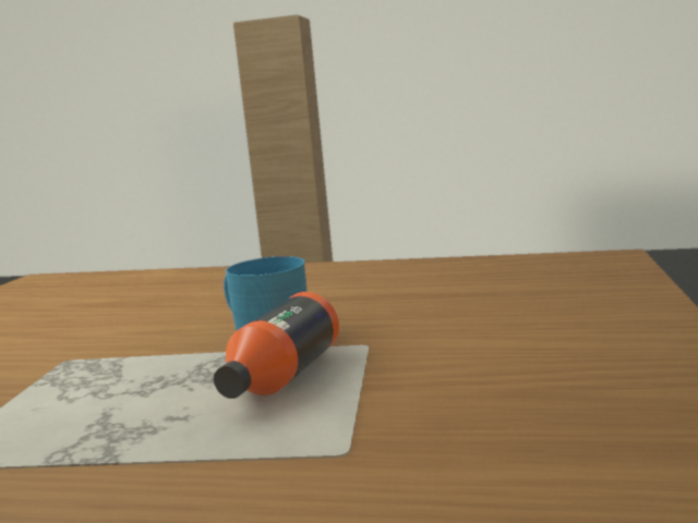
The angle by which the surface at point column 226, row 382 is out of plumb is 0°.
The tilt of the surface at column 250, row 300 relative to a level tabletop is 89°.
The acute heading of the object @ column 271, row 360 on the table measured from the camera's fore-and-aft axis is 24°.
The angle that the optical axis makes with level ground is 13°.
